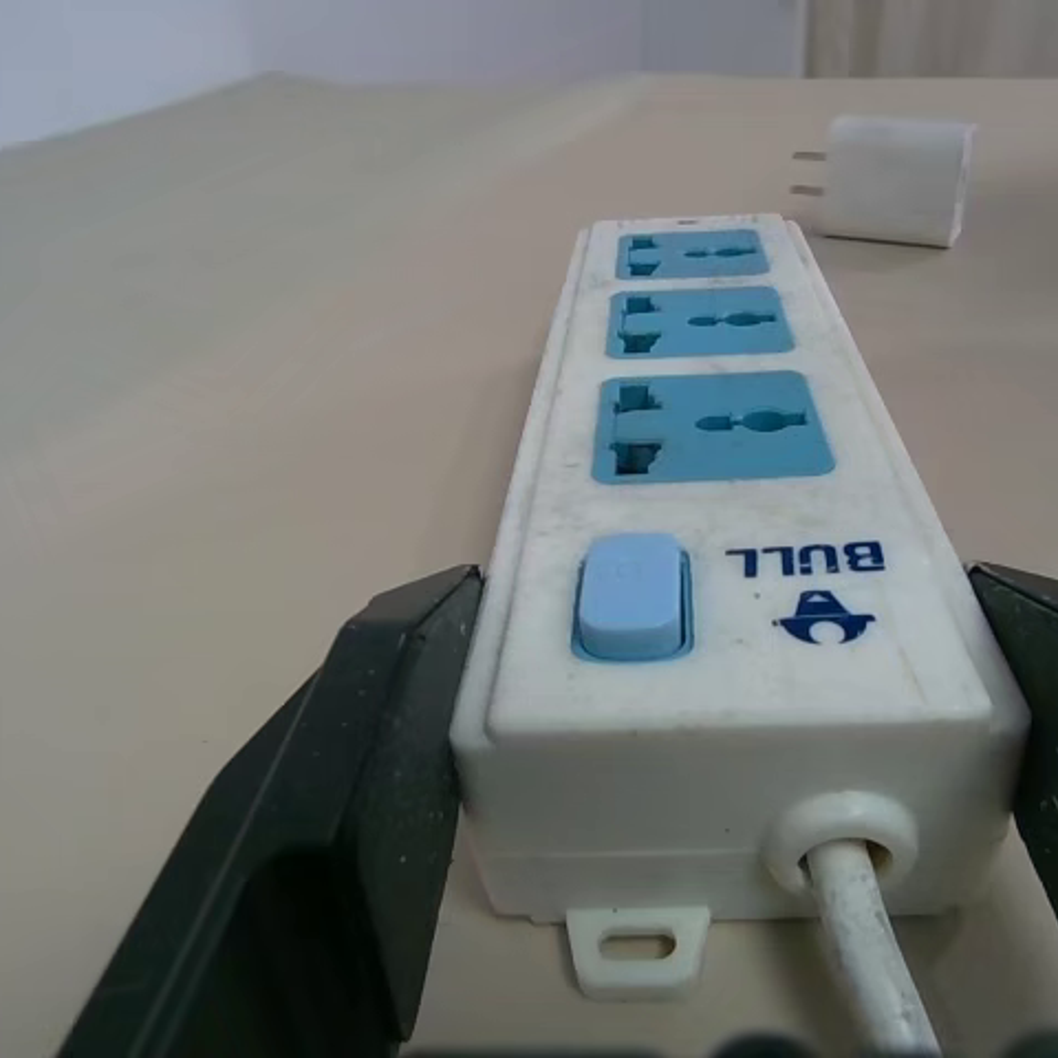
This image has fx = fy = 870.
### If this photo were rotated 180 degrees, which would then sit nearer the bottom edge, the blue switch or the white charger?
the white charger

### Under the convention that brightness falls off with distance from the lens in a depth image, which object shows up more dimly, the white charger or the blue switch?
the white charger

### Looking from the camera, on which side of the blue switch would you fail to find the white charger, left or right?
left

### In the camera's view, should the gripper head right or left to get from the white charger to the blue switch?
left

